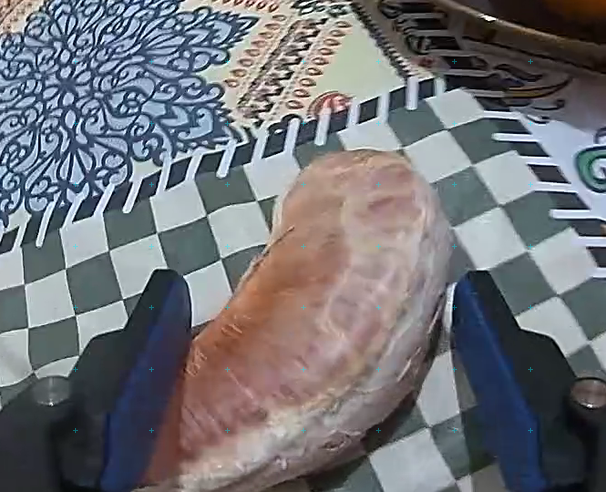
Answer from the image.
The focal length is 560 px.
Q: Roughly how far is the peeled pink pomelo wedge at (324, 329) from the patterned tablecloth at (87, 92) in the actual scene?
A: Roughly 13.0 cm in a straight line.
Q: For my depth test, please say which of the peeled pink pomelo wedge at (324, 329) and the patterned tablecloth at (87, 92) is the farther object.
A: Probably the patterned tablecloth.
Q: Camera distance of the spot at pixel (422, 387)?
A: The spot at pixel (422, 387) sits about 12.6 cm away.
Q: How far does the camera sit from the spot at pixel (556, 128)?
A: Approximately 15.6 cm.
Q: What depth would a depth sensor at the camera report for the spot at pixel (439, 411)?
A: Somewhere near 12.3 cm.
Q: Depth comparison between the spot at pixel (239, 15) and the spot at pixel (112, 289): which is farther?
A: The spot at pixel (239, 15), by depth.
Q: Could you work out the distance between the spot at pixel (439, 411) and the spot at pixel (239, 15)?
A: 15.6 cm or so.
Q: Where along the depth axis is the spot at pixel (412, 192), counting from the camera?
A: It's about 12.9 cm away.
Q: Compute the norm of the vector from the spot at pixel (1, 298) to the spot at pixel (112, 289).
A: Best guess: 3.7 cm.
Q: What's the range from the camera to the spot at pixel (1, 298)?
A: I'd estimate 14.9 cm.
